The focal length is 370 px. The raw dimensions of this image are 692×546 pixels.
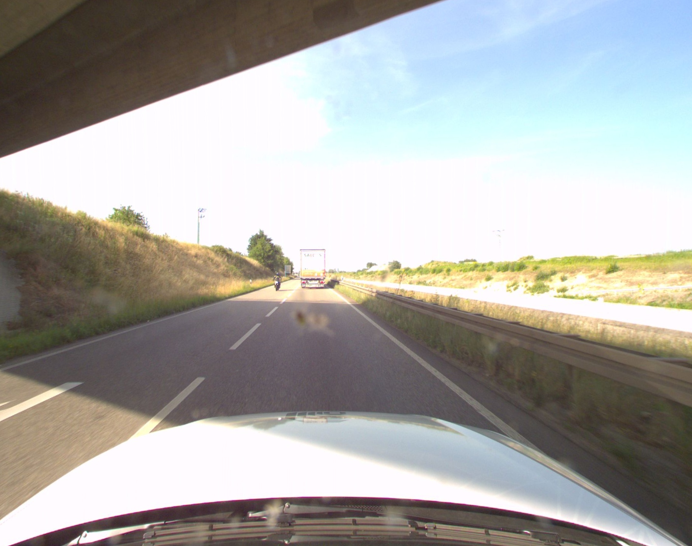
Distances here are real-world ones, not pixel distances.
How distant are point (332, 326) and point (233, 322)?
3.38 metres

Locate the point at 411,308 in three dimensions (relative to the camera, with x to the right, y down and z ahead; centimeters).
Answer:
(185, 103, 1112)

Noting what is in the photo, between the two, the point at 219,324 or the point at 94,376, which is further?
the point at 219,324

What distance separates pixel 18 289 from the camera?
461 inches

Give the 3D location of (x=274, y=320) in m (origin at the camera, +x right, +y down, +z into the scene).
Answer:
(-2.47, 1.57, 12.32)

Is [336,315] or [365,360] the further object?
[336,315]

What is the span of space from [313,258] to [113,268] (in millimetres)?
20474

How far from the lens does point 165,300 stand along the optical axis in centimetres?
1484

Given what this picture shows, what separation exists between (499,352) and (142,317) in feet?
36.4

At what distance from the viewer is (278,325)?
35.9ft

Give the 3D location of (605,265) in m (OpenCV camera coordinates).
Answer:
(46.92, -1.43, 73.11)

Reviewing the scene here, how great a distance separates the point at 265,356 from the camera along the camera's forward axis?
6782 mm

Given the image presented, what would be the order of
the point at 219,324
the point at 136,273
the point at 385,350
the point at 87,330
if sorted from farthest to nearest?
the point at 136,273
the point at 219,324
the point at 87,330
the point at 385,350

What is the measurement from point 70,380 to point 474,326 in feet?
21.9

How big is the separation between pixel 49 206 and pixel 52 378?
2191 centimetres

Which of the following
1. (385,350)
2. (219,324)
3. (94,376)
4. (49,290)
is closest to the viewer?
(94,376)

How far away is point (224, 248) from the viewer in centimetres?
6060

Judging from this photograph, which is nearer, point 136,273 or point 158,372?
point 158,372

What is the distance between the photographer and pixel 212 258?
46.2 meters

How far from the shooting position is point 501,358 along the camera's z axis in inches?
246

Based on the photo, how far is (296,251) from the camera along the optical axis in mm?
36541

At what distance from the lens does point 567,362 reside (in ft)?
14.9

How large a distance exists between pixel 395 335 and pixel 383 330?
27.9 inches
